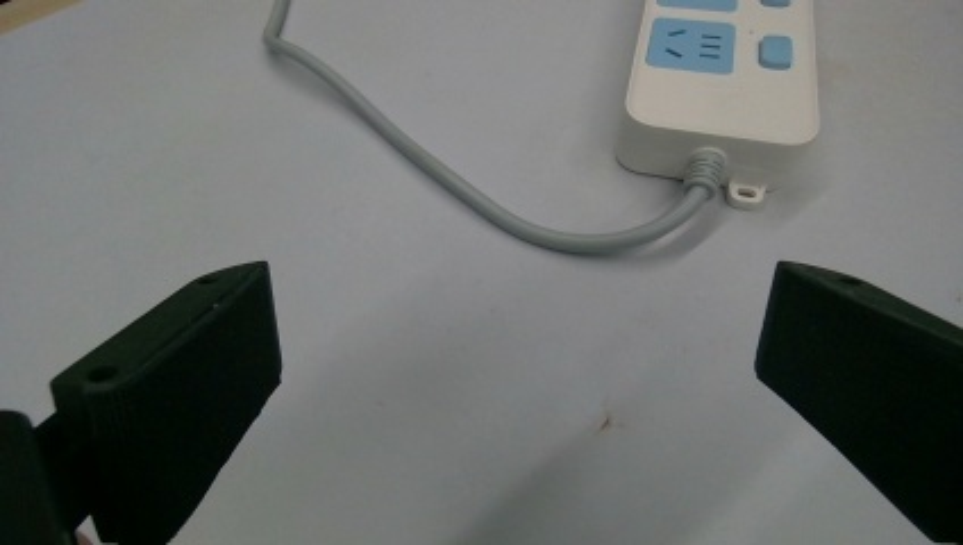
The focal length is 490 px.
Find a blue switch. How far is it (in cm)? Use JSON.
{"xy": [777, 44], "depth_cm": 20.1}
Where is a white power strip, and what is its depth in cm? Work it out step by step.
Pixel: (723, 96)
Endpoints: (625, 104), (816, 104)
Size in pixels = 816 - 625 = 191 px
Physical size ≈ 7.1 cm
Distance = focal length · physical size / size in pixels = 490 · 7.1 / 191 = 18.2 cm
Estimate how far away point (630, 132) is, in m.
0.197
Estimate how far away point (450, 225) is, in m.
0.209
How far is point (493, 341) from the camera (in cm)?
18.2
